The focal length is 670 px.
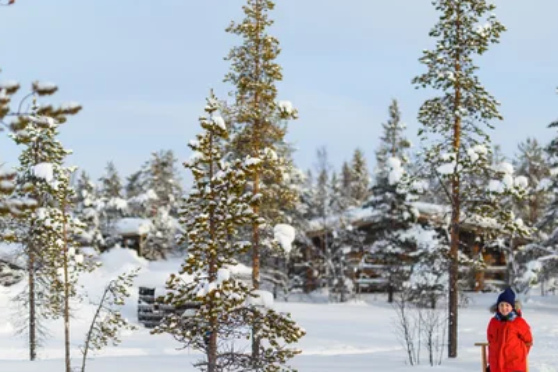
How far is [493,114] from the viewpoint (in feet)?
70.7

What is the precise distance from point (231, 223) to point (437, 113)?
11.6 m

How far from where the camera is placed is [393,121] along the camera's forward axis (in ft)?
179

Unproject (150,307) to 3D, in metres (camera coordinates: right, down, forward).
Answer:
(-6.86, 6.49, 35.23)

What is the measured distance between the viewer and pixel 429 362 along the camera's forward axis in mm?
20577

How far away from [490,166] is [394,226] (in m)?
20.6

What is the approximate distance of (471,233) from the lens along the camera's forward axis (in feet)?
147

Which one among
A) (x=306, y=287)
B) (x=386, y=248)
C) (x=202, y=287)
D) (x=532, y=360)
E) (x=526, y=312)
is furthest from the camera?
(x=306, y=287)

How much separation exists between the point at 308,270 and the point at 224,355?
122 feet

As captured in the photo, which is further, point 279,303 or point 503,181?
point 279,303

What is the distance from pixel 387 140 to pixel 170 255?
69.3 ft

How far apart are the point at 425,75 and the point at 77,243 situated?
1275 centimetres

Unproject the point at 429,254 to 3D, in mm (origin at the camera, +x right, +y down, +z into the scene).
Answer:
(5288, 2411, 23740)

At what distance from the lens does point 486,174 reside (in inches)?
847

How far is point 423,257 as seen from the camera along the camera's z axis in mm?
24011

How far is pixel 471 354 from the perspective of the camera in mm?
22526

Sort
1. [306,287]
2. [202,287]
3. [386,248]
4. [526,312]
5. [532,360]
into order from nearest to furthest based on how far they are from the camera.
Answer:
[202,287]
[532,360]
[526,312]
[386,248]
[306,287]

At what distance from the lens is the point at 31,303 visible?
25.9 m

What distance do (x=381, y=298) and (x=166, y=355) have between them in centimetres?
2058

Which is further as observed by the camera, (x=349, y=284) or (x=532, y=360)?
(x=349, y=284)

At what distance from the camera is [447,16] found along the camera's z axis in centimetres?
2200

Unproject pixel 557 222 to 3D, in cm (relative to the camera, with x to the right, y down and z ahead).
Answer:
(1497, 197, 3668)

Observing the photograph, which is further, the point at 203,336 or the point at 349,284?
the point at 349,284
